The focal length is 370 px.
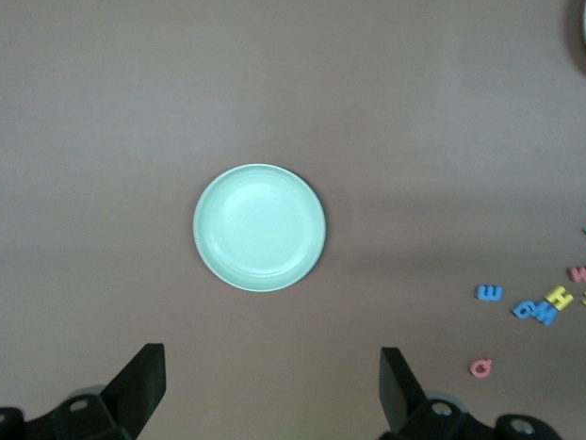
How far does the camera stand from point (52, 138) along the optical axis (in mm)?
565

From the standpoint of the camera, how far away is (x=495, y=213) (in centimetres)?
57.9

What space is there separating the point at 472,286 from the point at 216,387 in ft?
1.548

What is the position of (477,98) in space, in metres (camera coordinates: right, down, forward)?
(0.280, -0.184, 0.551)

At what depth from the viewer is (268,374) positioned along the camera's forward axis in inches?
24.75

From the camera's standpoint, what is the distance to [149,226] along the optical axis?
587 millimetres

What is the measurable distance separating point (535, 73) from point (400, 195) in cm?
26.8

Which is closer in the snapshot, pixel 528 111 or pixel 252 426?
pixel 528 111

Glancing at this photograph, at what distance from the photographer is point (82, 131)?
563 millimetres

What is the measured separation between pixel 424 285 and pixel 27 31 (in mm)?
719

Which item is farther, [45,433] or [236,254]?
[236,254]

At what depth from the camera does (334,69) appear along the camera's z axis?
1.789ft

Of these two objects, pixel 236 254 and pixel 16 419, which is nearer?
pixel 16 419

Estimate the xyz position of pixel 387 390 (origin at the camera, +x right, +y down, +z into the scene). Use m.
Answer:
(0.037, 0.066, 0.139)

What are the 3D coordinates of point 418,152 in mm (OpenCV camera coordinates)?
(195, -105, 564)

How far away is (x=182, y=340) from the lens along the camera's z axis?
61.9cm

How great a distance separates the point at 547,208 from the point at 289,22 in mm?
497

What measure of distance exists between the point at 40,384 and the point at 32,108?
1.535 feet

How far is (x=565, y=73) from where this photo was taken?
0.544m

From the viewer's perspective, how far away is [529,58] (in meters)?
0.541

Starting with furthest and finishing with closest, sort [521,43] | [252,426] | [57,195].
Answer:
[252,426]
[57,195]
[521,43]

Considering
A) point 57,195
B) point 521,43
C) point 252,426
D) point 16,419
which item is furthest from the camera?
point 252,426

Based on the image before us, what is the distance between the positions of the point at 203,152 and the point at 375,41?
30.6cm
